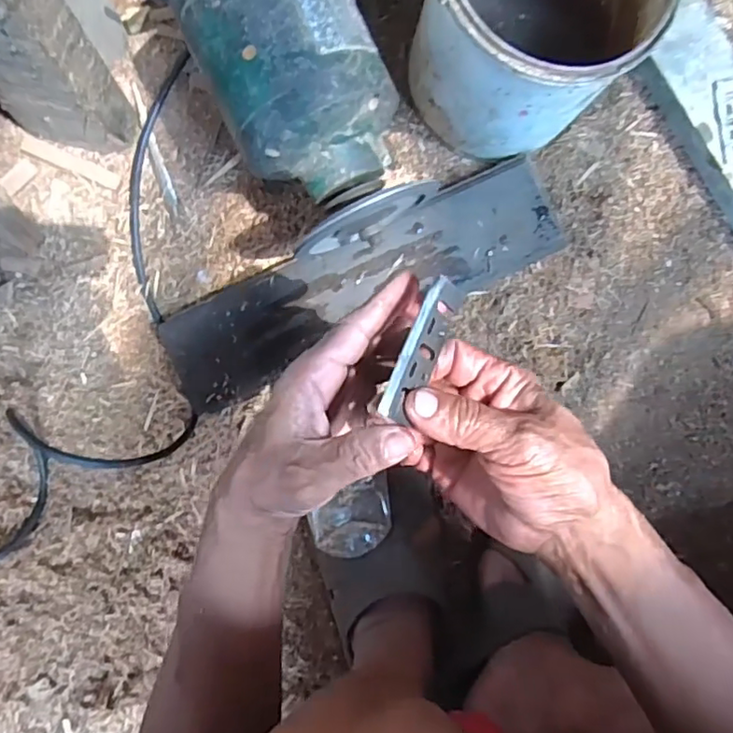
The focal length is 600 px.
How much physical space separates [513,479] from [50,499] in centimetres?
47.7

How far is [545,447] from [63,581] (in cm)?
49.6

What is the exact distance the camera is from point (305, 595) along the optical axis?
0.609 metres

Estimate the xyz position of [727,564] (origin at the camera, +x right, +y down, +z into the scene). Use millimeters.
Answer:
(353, 192, 598)

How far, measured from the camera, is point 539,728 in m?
0.470

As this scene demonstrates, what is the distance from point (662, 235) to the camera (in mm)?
593

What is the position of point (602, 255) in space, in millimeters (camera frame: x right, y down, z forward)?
(237, -112, 593)

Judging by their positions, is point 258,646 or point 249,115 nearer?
point 258,646

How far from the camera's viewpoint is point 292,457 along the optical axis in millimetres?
326

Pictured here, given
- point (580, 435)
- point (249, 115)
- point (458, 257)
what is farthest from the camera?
point (458, 257)

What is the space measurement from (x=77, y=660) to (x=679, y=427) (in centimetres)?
61.9

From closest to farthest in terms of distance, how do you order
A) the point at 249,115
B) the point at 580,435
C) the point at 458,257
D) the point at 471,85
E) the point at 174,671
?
the point at 580,435
the point at 174,671
the point at 249,115
the point at 471,85
the point at 458,257

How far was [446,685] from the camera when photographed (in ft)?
1.751

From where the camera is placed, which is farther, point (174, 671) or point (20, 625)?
point (20, 625)

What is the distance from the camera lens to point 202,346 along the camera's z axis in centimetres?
55.5

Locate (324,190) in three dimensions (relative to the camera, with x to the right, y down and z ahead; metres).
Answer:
(-0.031, -0.133, 0.446)

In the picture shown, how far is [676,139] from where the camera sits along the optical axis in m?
0.587

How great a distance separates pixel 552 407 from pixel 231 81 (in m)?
0.313

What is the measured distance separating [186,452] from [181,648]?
0.244 metres

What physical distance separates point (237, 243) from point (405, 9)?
288 millimetres

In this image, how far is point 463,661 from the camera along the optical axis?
53.9cm

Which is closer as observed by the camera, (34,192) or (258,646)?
(258,646)

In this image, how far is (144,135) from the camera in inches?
22.97
